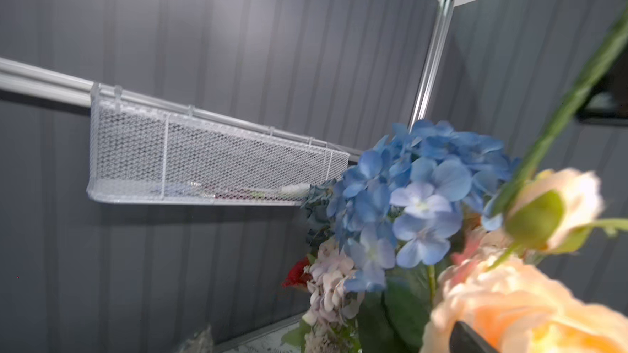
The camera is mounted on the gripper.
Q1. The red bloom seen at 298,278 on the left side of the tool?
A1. yes

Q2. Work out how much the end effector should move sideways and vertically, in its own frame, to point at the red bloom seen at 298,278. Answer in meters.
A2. left by 0.050, then down by 0.186

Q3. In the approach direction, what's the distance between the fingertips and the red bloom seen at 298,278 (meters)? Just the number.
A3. 0.221

